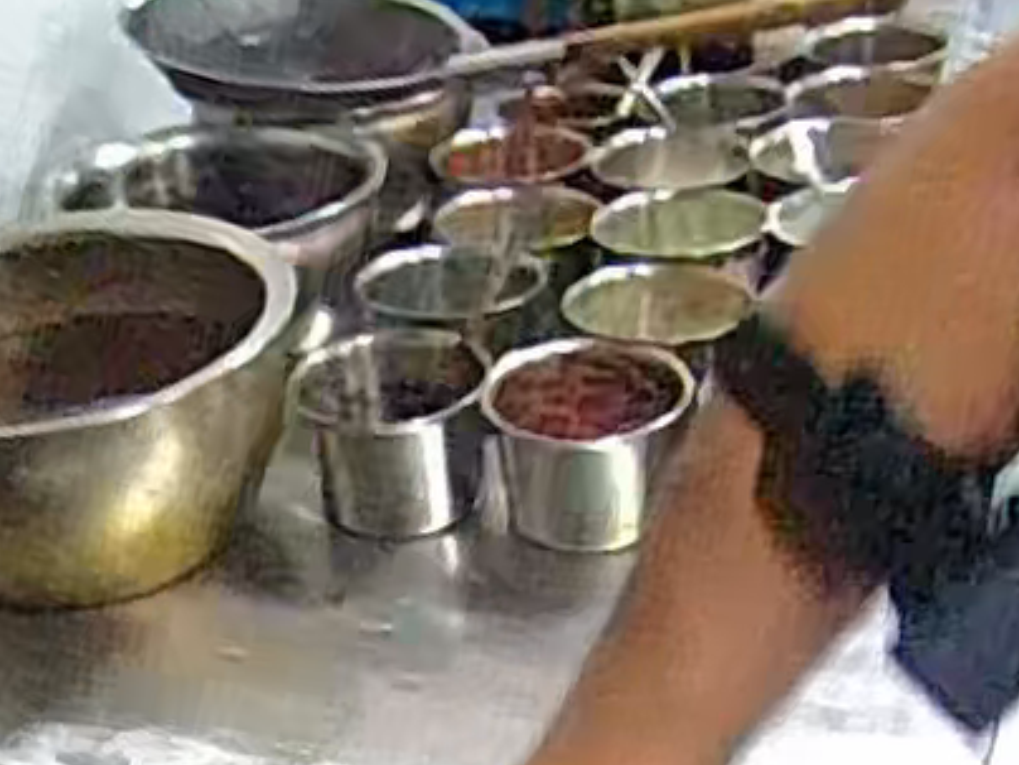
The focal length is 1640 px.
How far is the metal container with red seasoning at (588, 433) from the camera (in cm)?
109.8
